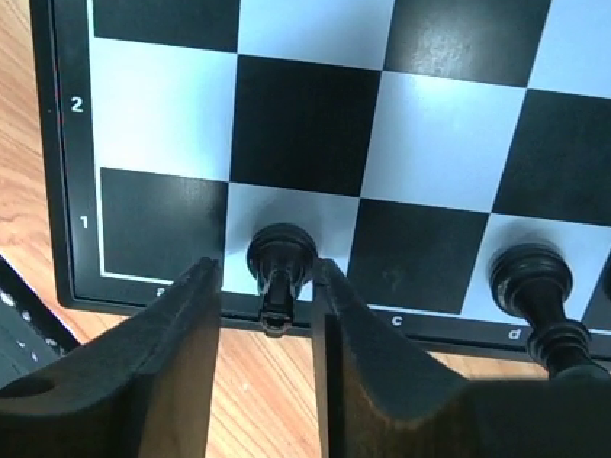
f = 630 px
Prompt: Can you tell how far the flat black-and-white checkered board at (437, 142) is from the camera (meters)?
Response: 0.141

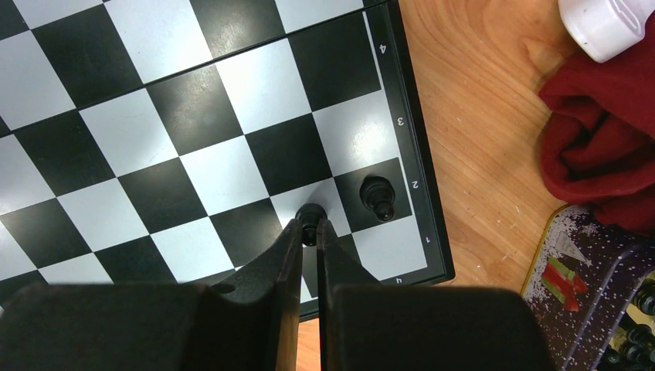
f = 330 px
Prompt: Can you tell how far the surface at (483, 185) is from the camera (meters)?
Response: 0.178

